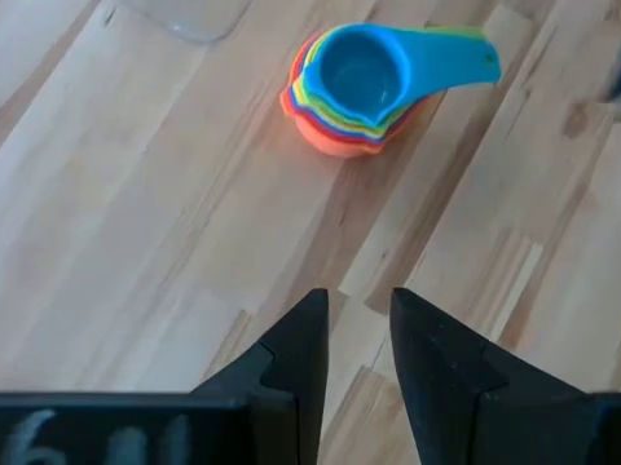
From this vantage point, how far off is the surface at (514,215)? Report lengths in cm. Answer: 34cm.
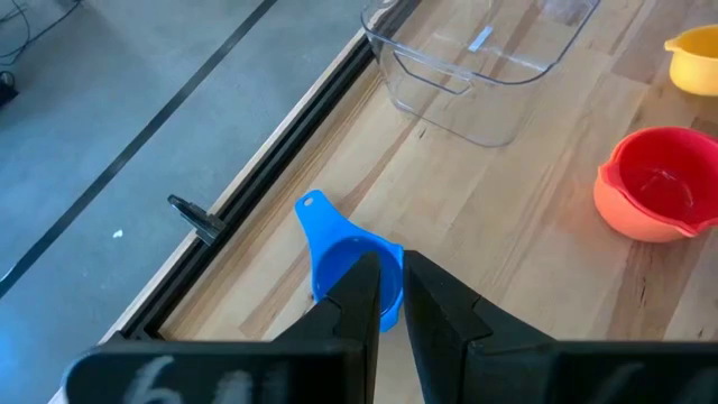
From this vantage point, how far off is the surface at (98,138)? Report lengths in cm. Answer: 171cm.
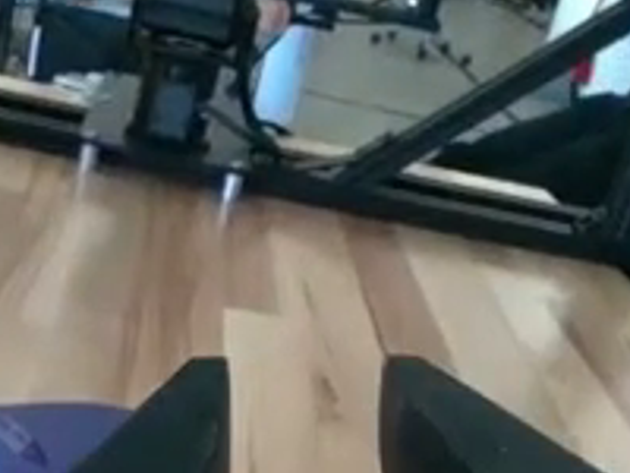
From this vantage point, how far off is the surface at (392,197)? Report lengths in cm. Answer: 78cm.
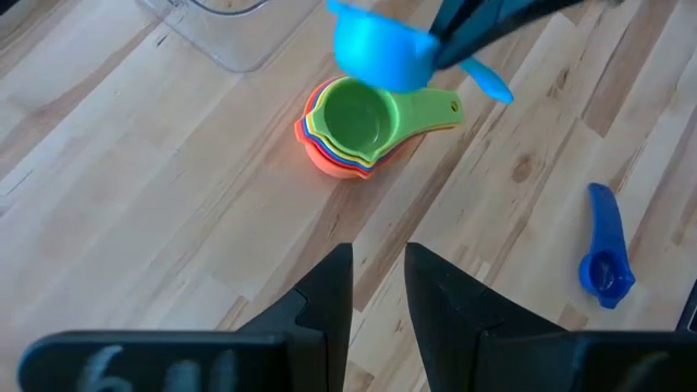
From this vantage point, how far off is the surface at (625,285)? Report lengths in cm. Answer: 36cm.
